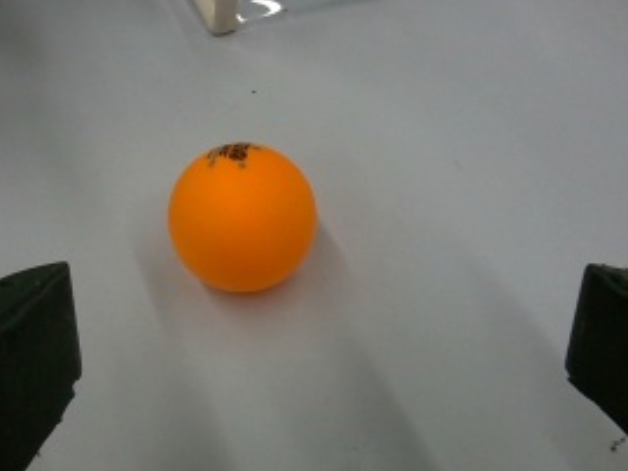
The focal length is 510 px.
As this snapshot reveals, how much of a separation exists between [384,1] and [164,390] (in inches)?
7.65

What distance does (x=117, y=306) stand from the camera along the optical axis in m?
0.139

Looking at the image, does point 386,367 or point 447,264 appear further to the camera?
point 447,264

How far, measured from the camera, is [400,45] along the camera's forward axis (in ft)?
0.712

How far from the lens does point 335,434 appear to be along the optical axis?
0.416 ft

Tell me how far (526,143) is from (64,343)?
172 mm

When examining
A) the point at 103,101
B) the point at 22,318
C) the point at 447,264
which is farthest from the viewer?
the point at 103,101

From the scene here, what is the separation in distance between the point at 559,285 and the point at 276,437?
0.096 meters

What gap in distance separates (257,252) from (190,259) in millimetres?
19

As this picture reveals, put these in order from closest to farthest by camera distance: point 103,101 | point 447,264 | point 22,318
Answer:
point 22,318, point 447,264, point 103,101

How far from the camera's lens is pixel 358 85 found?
0.201 m

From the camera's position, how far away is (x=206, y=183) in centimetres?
12.2

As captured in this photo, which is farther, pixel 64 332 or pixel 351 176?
pixel 351 176

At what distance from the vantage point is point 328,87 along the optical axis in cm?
19.8

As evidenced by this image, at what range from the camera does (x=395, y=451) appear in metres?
0.126

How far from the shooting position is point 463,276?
15.7 cm

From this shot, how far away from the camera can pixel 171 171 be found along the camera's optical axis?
0.552ft

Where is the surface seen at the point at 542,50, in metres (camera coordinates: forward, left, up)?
(0.224, -0.097, 0.079)

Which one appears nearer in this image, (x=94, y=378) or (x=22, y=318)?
(x=22, y=318)

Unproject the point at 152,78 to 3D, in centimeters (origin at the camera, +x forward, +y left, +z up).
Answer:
(19.3, 6.2, 6.1)

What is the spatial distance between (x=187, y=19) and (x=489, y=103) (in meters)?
0.128

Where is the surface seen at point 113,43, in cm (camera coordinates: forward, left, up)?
(20.2, 8.2, 7.8)

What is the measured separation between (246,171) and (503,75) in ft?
0.453
